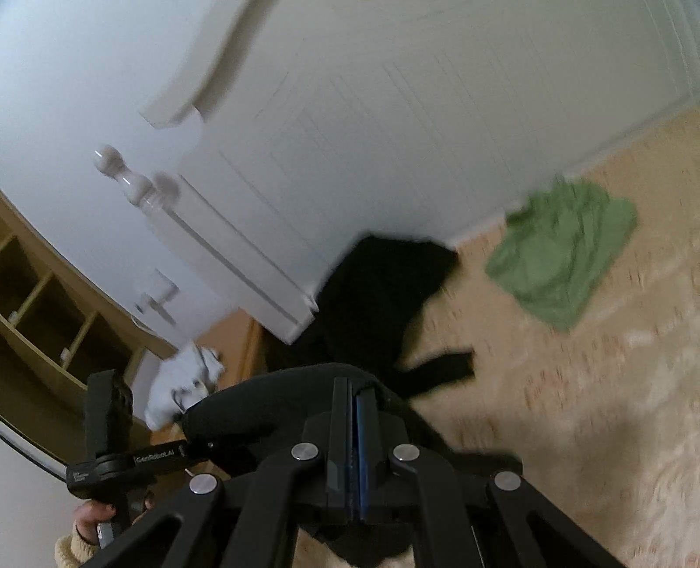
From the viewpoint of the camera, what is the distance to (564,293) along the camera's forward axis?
397 mm

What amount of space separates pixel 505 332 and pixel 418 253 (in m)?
0.218

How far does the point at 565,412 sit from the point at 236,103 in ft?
2.197

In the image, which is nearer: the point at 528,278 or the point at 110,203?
the point at 528,278

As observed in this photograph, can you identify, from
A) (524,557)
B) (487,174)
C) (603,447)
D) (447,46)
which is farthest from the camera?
(487,174)

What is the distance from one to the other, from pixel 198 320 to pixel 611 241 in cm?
103.9

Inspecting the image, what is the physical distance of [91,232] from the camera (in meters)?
0.676

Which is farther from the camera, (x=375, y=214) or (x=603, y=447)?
(x=375, y=214)

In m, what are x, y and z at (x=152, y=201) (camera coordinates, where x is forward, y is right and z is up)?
(0.558, -0.427, 0.213)

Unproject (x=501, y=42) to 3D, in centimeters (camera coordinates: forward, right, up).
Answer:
(34.3, 22.4, 40.3)

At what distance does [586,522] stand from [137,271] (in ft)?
3.563

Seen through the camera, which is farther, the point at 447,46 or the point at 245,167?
the point at 245,167

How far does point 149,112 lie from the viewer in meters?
0.434

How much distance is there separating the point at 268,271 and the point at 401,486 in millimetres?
673

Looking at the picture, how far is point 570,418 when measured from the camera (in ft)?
1.022

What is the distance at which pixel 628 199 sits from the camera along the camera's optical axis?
0.378 meters

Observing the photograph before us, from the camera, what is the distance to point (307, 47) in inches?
15.26

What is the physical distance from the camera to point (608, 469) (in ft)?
0.792

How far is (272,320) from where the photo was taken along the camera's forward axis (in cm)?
77.2

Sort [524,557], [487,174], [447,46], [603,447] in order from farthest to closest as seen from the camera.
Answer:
[487,174] → [447,46] → [603,447] → [524,557]

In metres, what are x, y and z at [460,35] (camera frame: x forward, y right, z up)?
(0.352, 0.158, 0.408)

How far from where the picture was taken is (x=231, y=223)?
612 mm

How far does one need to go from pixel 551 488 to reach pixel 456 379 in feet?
0.709
